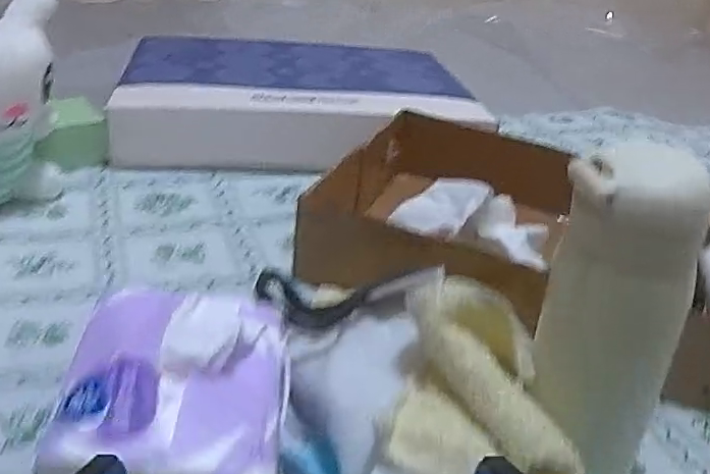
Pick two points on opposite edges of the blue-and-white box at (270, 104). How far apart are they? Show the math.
Real size ≈ 35.0 cm
Edge pixels: (108, 101), (485, 108)
Apparent size = √((485 − 108)² + (108 − 101)²) = 377 px
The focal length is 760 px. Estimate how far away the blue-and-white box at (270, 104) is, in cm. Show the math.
Depth = focal length × real size ÷ apparent size = 760 × 35.0 ÷ 377 = 70.6 cm
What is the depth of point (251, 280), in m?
0.517
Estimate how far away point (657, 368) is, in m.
0.308
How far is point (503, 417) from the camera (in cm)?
31.5
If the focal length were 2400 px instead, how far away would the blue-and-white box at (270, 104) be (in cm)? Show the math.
Depth = focal length × real size ÷ apparent size = 2400 × 35.0 ÷ 377 = 222.8 cm
